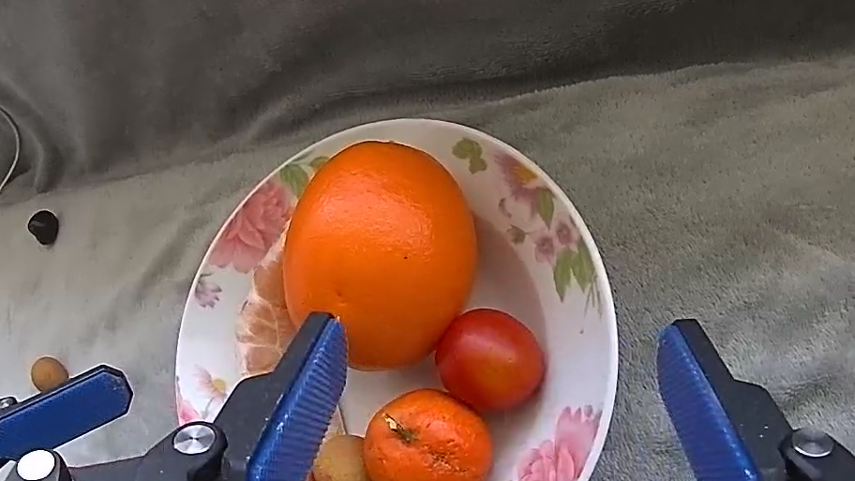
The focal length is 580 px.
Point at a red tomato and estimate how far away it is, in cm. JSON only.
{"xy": [489, 359], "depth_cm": 16.8}
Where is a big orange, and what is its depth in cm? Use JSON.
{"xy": [381, 253], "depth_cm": 16.4}
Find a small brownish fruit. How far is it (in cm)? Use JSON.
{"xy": [344, 472], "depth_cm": 17.0}
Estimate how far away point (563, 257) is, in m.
0.182
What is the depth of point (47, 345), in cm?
29.1
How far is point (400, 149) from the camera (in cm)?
18.6
